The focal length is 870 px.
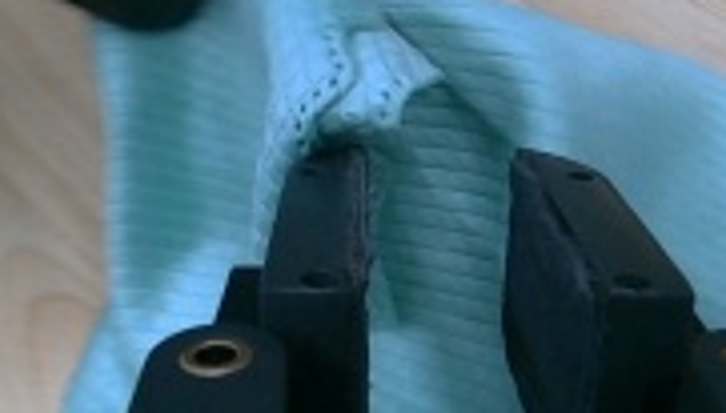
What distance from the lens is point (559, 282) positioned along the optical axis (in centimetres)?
8.2

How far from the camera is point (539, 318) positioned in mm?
87

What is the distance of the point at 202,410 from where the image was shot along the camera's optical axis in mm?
64

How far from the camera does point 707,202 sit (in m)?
0.131

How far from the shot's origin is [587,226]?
3.27 inches

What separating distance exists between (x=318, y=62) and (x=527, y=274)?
0.038 metres

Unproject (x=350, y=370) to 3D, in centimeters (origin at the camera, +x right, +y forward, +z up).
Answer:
(-0.1, 7.5, -1.4)

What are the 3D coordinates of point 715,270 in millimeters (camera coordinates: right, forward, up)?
(51, 126, -9)

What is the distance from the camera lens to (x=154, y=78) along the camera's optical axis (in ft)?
0.447

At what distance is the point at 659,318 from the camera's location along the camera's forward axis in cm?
7.2

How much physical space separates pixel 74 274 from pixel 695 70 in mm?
121

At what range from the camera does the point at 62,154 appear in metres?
0.187

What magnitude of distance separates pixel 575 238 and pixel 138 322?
0.092 meters

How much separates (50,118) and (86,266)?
0.144 ft

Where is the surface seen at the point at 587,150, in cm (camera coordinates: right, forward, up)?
(3.2, 12.5, 0.8)

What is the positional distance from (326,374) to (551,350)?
0.023 metres

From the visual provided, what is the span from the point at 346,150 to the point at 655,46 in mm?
84

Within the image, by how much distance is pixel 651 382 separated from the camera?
74 millimetres
